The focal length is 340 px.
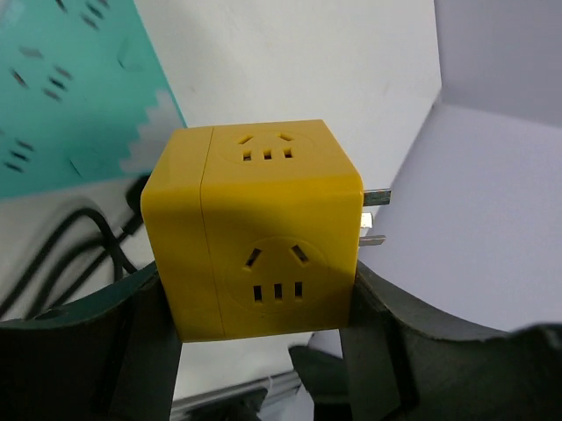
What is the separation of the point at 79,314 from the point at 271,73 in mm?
306

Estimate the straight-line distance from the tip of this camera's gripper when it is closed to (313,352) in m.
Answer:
0.115

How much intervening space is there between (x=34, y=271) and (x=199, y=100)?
0.176m

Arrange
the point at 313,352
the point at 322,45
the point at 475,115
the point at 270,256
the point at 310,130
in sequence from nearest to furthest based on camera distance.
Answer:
the point at 270,256, the point at 310,130, the point at 313,352, the point at 322,45, the point at 475,115

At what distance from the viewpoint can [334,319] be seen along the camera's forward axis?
11.5 cm

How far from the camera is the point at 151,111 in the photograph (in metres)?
0.207

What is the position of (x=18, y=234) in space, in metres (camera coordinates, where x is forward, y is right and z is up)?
(0.218, -0.168, -0.014)

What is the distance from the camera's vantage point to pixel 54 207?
0.749 ft

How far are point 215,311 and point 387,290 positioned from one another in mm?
52

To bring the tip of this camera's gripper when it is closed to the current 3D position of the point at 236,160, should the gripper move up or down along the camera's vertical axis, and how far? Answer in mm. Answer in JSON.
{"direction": "up", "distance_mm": 33}

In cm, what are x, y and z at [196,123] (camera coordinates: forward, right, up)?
(28.9, -7.0, 7.6)

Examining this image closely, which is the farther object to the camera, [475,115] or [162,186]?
[475,115]

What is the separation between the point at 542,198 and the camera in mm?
676

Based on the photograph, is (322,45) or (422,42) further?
(422,42)

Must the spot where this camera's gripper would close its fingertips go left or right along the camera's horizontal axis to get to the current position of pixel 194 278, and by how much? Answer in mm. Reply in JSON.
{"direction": "left", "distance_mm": 19}

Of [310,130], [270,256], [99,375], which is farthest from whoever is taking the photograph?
[310,130]

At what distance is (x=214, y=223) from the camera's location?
8.9 centimetres

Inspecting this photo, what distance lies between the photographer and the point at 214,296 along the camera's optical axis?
10.2cm

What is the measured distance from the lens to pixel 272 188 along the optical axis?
0.288 ft

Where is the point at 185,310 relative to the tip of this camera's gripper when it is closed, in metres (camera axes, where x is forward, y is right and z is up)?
(-0.044, -0.023, -0.012)

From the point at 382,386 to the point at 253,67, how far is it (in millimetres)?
294

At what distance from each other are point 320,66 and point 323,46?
0.79 inches

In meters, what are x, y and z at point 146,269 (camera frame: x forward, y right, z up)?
(0.111, -0.043, -0.018)

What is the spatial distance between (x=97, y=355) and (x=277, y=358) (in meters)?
0.624

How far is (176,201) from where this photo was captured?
0.281ft

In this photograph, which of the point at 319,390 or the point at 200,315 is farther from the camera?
the point at 319,390

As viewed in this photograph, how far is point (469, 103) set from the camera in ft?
2.500
